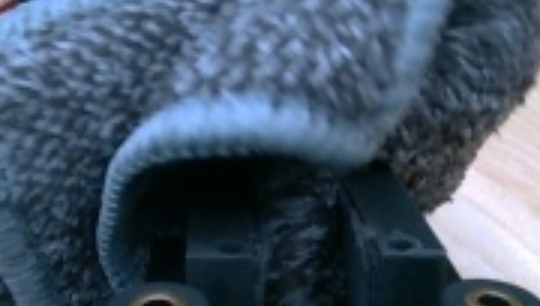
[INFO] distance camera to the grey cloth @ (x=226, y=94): 8 cm
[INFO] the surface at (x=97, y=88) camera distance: 8 cm
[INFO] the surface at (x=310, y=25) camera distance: 8 cm
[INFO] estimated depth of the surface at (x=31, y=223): 8 cm
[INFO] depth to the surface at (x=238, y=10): 8 cm
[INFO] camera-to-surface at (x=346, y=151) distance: 8 cm
